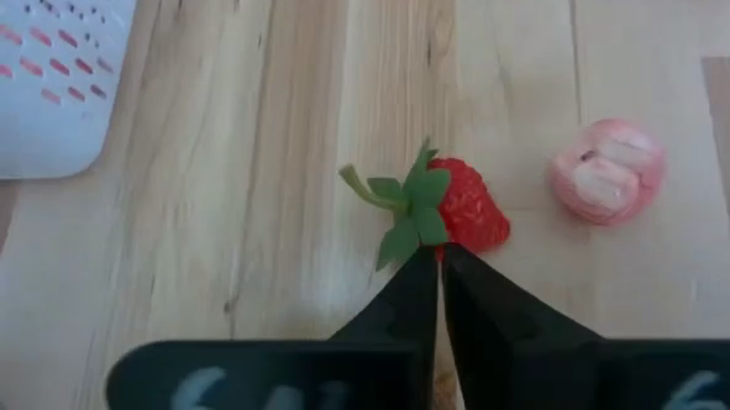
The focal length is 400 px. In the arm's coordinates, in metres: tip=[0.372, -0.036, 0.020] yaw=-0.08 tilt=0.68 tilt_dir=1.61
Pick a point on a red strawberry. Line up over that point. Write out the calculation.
Red strawberry: at (463, 205)
Spot straight below the gripper: (437, 272)
Error right in the picture ≈ 0.009 m
Error up in the picture ≈ 0.018 m
Picture right, in the arm's axes = (cos(yaw), sin(yaw)) = (cos(-0.08), sin(-0.08)) = (0.997, -0.080)
Picture up, in the arm's axes = (-sin(yaw), cos(yaw)) = (0.080, 0.997)
Move = error right × picture right + error up × picture up = 0.009 × (0.997, -0.080) + 0.018 × (0.080, 0.997) = (0.010, 0.017) m
Goal = tip + move = (0.372, -0.036) + (0.010, 0.017) = (0.382, -0.019) m
Distance to move = √(0.010² + 0.017²) = 0.01972 m
Lined up to begin with (within 0.02 m)? 0.01972 < 0.02, so yes
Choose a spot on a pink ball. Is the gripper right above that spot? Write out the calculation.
Pink ball: at (605, 172)
Spot straight below the gripper: (437, 272)
Error right in the picture ≈ 0.048 m
Error up in the picture ≈ 0.024 m
Picture right, in the arm's axes = (cos(yaw), sin(yaw)) = (cos(-0.08), sin(-0.08)) = (0.997, -0.080)
Picture up, in the arm's axes = (-sin(yaw), cos(yaw)) = (0.080, 0.997)
Move = error right × picture right + error up × picture up = 0.048 × (0.997, -0.080) + 0.024 × (0.080, 0.997) = (0.050, 0.020) m
Goal = tip + move = (0.372, -0.036) + (0.050, 0.020) = (0.422, -0.016) m
Distance to move = √(0.050² + 0.020²) = 0.054 m
Lined up (within 0.02 m)? 0.054 ≥ 0.02, so no
